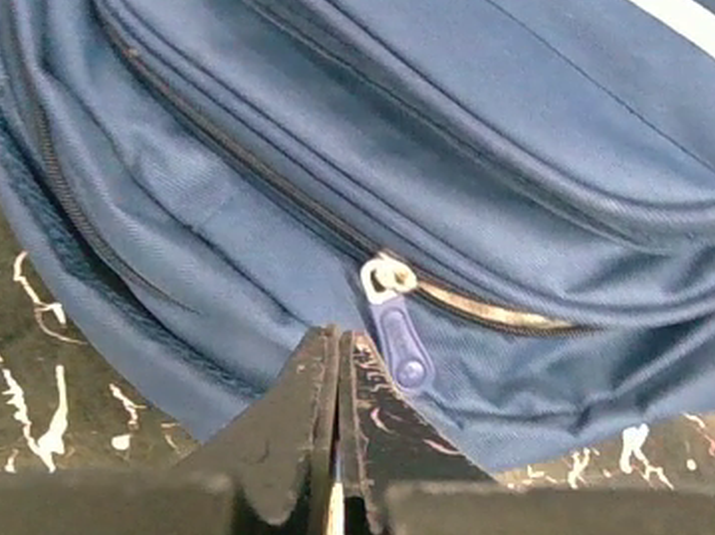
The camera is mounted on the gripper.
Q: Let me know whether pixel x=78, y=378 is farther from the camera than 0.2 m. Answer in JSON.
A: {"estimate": true}
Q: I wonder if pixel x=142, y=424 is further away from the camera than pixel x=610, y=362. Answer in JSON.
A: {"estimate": true}
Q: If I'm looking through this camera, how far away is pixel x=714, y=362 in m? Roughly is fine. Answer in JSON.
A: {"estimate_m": 0.23}
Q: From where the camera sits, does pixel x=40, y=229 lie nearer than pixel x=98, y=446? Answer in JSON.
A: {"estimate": true}
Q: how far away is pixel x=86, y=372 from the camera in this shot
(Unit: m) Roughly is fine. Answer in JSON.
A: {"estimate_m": 0.31}
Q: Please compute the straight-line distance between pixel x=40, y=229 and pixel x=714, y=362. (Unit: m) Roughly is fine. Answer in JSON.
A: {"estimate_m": 0.21}
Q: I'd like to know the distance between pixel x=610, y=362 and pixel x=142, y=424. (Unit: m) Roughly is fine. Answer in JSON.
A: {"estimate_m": 0.18}
